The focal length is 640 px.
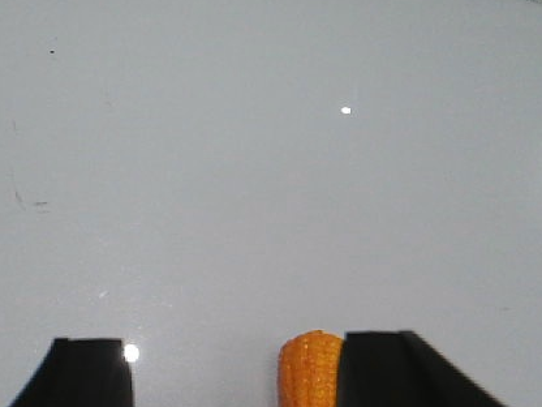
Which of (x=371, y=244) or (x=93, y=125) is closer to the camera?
(x=371, y=244)

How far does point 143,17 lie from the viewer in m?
0.701

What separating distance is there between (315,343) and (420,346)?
0.271 meters

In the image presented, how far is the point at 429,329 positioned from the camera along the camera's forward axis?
0.432 meters

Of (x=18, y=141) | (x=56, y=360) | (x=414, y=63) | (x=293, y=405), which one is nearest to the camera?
(x=56, y=360)

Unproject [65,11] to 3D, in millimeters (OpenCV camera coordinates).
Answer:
(-229, -215, 706)

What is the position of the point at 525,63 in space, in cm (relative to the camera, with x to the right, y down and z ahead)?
(24.9, -13.8, 66.0)

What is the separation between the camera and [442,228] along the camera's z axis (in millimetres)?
497

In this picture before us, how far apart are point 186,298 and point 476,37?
17.26 inches

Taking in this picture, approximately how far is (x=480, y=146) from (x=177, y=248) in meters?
0.276

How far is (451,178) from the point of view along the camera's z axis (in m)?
0.537

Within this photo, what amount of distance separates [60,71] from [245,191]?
0.816 feet

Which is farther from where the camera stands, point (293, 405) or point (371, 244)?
point (371, 244)

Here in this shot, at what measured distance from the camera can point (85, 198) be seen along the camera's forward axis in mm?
504

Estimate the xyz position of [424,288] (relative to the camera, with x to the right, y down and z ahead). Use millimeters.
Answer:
(105, 59, 455)

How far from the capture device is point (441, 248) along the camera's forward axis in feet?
1.582

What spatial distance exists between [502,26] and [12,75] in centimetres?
50.9

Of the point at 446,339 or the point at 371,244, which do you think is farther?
the point at 371,244

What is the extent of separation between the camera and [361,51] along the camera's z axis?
0.666 m

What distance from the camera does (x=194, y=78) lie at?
2.046 ft

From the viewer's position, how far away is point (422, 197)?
0.519 metres

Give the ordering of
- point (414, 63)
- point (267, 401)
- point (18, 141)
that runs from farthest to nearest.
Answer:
point (414, 63), point (18, 141), point (267, 401)
